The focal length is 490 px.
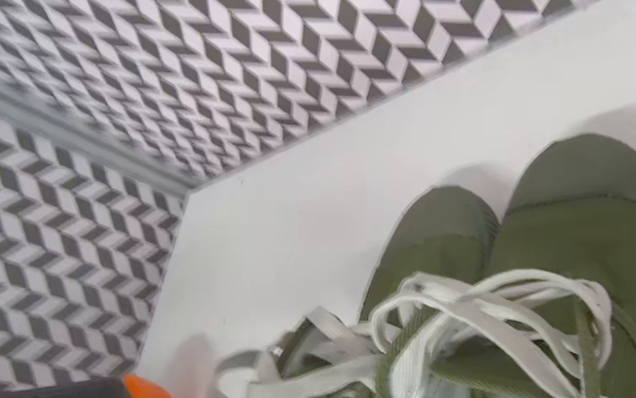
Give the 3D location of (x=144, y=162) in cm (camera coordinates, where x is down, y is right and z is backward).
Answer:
(-4.1, -22.9, -73.1)

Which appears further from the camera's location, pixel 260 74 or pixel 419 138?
pixel 260 74

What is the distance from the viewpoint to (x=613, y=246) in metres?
0.194

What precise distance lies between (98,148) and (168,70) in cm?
22.6

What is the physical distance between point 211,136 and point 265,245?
0.614ft

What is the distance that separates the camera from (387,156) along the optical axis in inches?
16.10

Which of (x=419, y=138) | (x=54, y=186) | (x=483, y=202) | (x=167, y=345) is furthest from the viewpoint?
(x=54, y=186)

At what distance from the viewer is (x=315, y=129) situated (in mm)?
519

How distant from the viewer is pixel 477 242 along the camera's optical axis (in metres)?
0.270

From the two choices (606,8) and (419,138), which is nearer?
(606,8)

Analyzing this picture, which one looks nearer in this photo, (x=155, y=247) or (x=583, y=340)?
(x=583, y=340)

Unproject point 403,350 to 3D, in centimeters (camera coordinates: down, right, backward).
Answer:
(5.8, 3.5, -19.2)

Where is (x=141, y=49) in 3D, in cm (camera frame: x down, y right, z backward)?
(-12.9, -16.2, -52.1)

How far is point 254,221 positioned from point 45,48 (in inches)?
10.29

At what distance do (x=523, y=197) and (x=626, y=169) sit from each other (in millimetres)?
55

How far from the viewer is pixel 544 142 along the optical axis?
0.962 feet

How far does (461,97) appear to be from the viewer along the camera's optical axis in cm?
37.3

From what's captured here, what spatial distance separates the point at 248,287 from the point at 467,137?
257 mm

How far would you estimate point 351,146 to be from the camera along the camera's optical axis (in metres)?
0.452

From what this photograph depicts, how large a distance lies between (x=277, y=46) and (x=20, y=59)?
310mm

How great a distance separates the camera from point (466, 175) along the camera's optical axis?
333 mm

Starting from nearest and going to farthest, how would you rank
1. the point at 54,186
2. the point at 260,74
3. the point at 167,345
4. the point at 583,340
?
1. the point at 583,340
2. the point at 260,74
3. the point at 167,345
4. the point at 54,186

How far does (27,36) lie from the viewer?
1.835ft
